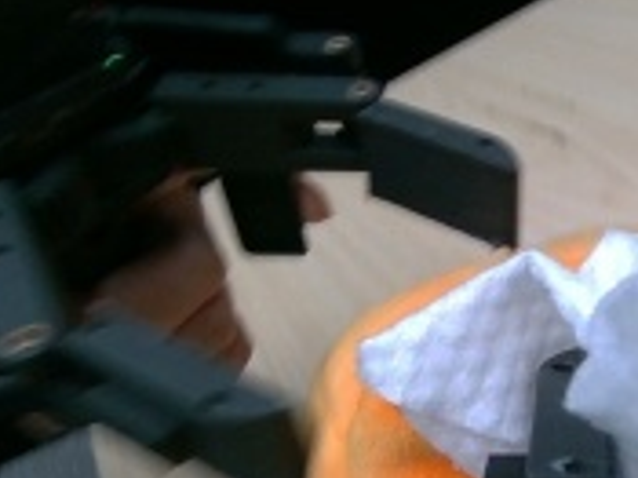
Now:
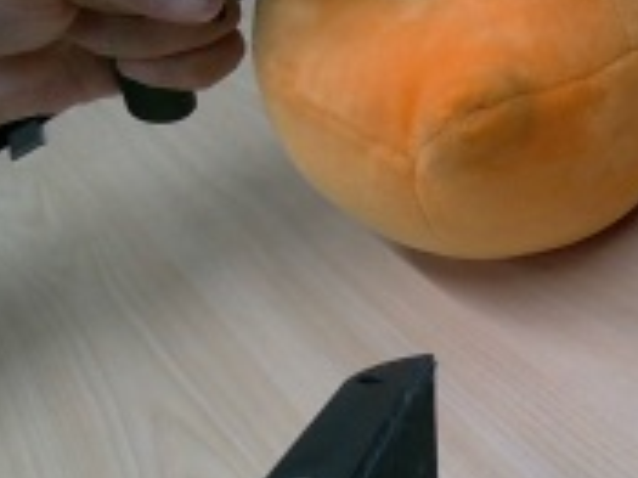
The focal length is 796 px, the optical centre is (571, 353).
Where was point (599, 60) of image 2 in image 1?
moved
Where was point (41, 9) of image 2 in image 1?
moved
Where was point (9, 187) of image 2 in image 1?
hidden
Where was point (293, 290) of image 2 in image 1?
hidden
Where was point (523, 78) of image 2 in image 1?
moved
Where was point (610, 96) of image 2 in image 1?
moved
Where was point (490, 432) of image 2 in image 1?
out of view
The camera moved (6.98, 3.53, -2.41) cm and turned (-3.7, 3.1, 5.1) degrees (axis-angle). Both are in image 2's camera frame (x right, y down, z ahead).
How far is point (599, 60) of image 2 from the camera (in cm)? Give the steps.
In image 1: it moved, so can't triangulate
Depth ≈ 19.5 cm
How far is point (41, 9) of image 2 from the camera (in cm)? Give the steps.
In image 1: it moved, so can't triangulate
Depth ≈ 23.0 cm
